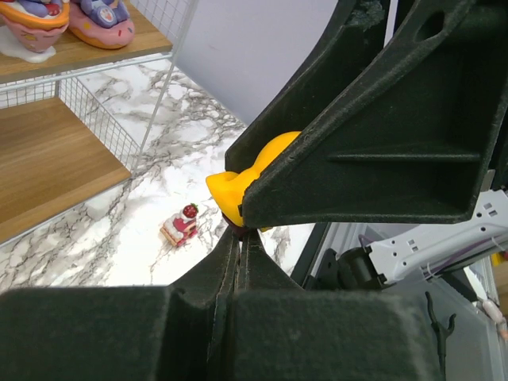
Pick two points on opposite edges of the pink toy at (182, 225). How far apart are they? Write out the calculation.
True span ~ 4.6 cm
Edge pixels: (174, 213), (191, 236)
Span in pixels = sqrt((191 - 174)**2 + (236 - 213)**2) = 29 px
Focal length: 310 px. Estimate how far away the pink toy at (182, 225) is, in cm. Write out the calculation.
Depth = focal length * true span / span in pixels = 310 * 4.6 / 29 = 49.2 cm
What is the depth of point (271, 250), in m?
0.592
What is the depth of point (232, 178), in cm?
13.1
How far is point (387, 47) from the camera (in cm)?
9.6
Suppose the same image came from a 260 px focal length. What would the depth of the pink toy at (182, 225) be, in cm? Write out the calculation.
Depth = focal length * true span / span in pixels = 260 * 4.6 / 29 = 41.2 cm
